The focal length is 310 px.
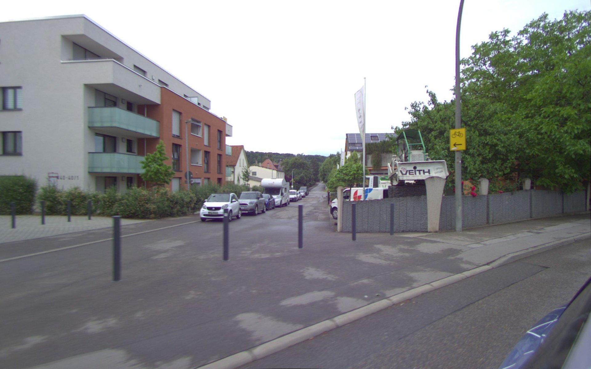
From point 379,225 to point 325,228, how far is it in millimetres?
3348

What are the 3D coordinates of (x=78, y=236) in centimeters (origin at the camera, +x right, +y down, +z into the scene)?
(-711, 178, 1019)

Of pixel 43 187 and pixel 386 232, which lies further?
pixel 43 187

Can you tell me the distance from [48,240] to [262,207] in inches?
564

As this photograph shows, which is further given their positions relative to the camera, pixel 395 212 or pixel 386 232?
pixel 386 232

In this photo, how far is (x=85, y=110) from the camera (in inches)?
779

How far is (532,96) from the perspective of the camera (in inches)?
552

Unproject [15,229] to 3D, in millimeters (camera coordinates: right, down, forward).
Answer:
(-10075, 1697, 11161)

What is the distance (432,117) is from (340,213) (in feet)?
20.4

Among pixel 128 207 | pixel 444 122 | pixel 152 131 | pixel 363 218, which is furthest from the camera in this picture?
pixel 152 131

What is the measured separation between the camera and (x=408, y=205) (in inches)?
394

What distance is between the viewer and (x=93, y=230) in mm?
11714

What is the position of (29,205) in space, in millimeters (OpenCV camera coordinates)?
(-14920, 1359, 17378)

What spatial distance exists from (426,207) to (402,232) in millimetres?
1071

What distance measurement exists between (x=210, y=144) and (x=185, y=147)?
6.14 metres

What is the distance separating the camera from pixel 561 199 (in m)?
14.8

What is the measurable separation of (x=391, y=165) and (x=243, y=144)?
44.1m

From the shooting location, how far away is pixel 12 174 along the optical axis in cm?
2026

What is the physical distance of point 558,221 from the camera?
11388mm

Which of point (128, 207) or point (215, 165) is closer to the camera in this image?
point (128, 207)

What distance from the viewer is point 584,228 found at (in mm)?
10110

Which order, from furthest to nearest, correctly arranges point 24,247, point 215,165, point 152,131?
point 215,165 → point 152,131 → point 24,247

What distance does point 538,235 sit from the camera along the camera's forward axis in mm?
8279
